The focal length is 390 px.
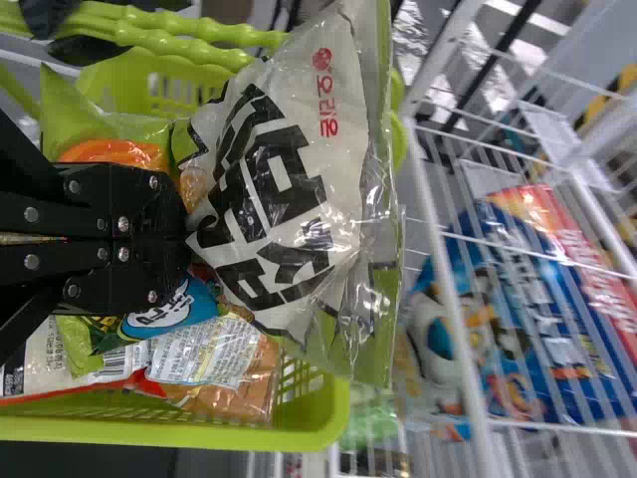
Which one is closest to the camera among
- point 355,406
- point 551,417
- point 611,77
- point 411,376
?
point 551,417

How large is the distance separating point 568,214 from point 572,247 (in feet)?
0.164

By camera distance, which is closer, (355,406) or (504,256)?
(504,256)

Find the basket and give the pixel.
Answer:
[323,414]

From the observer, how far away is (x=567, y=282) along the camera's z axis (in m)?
0.417

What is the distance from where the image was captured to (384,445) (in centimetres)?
73.4

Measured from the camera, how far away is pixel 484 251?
46.3 cm

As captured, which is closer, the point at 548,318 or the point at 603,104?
the point at 548,318

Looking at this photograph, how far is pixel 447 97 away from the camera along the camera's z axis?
2771mm

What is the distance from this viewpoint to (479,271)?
1.526 ft

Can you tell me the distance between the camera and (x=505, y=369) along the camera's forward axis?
410 millimetres

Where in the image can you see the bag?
(299,170)

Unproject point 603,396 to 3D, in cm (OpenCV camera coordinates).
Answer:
(25.7, 14.7, 35.5)

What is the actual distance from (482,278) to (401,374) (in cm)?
17.1

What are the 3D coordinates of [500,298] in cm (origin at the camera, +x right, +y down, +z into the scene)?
(19.5, 6.8, 43.0)

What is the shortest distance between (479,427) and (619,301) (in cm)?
26.8

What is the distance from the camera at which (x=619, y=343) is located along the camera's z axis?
0.384 m

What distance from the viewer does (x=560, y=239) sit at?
443 mm

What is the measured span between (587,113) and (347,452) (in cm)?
197.0
